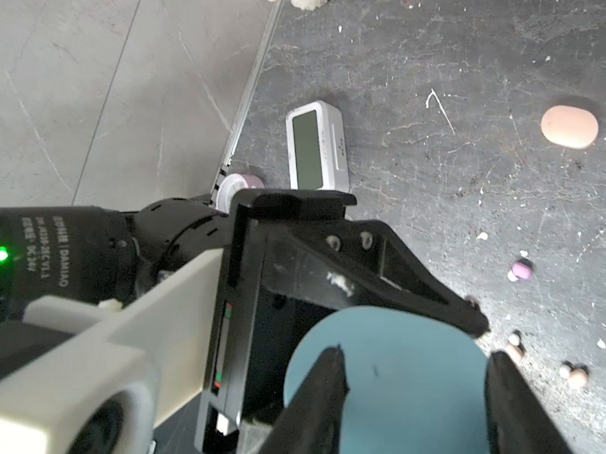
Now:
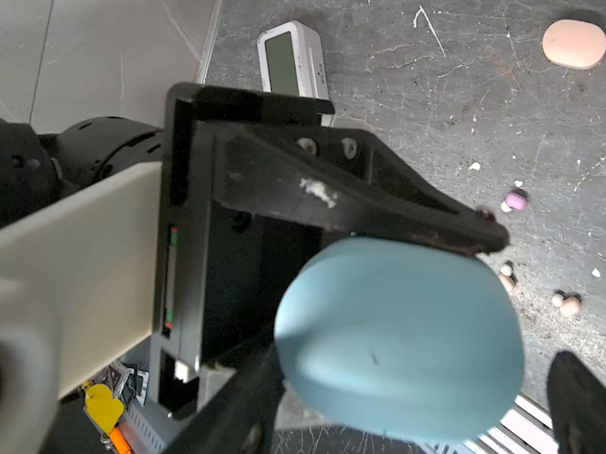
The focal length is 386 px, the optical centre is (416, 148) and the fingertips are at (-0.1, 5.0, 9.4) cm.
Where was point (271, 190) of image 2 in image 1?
[305, 280]
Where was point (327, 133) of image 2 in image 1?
[349, 228]
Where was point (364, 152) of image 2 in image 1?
[378, 243]
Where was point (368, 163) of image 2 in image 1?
[381, 254]
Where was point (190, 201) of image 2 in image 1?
[243, 284]
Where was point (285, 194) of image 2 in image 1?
[315, 284]
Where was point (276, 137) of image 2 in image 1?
[310, 235]
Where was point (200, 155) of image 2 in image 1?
[254, 249]
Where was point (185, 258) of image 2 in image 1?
[235, 329]
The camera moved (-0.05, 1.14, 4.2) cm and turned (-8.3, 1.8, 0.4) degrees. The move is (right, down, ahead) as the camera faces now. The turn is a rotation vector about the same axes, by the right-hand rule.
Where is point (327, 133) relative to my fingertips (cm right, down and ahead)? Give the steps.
Match in image 1: (349, 228)
Lens distortion: small, but non-square pixels can throw off triangulation
Depth: about 13.0 cm
Right of the camera = (x - centre x) * depth / focal length = (327 - 416) * 13.0 / 386 = -3.0 cm
Down from the camera = (y - centre y) * depth / focal length = (133 - 148) * 13.0 / 386 = -0.5 cm
From the fingertips = (right, down, depth) - fingertips = (-3.0, -0.5, 13.0) - (-0.1, 5.0, 9.4) = (-2.9, -5.5, 3.6) cm
Is that point where the fingertips would close? no
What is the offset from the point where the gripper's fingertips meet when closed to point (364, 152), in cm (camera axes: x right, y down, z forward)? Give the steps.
Match in image 1: (378, 243)
Lens distortion: small, but non-square pixels can throw off triangulation
Depth: about 13.9 cm
Right of the camera = (x - centre x) * depth / focal length = (364 - 416) * 13.9 / 386 = -1.9 cm
Down from the camera = (y - centre y) * depth / focal length = (152 - 148) * 13.9 / 386 = 0.1 cm
From the fingertips = (right, down, depth) - fingertips = (-1.9, 0.1, 13.9) - (-0.1, 5.0, 9.4) = (-1.8, -4.9, 4.5) cm
Is that point where the fingertips would close? no
